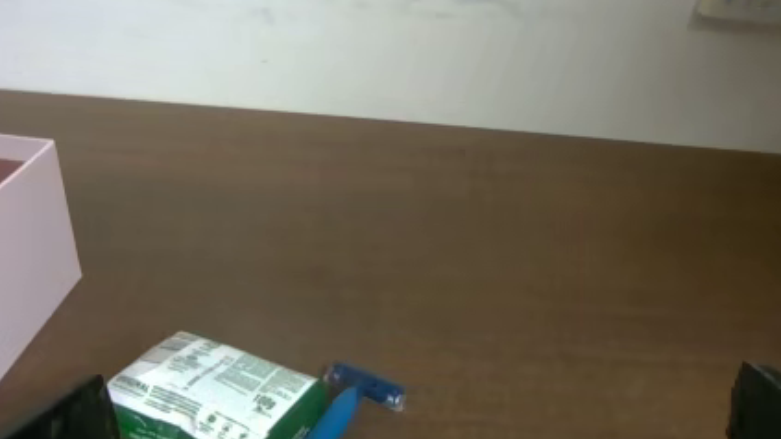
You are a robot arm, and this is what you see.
Q: If the end effector wanted to touch the green-and-white box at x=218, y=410, how should it shift along each of its own axes? [cm]
A: 7.6 cm to the left, 11.6 cm down and 11.4 cm forward, relative to the hand.
